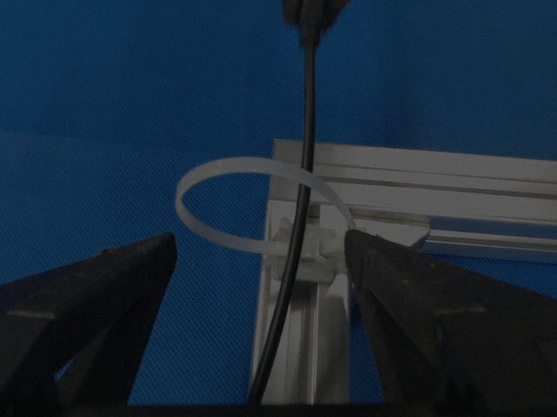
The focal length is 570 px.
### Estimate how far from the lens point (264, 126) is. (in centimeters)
Approximately 25.8 cm

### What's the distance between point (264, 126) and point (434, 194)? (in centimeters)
Approximately 9.1 cm

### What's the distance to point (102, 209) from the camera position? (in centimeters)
Approximately 23.0 cm

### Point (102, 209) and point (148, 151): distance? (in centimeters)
Approximately 3.4 cm

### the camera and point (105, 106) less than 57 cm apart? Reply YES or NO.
YES

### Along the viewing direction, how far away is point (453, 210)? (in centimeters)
Approximately 19.7 cm

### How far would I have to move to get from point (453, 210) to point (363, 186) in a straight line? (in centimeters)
Approximately 3.2 cm

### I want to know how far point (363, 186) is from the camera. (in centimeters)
Approximately 20.2 cm

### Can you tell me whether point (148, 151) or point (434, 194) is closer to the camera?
Point (434, 194)

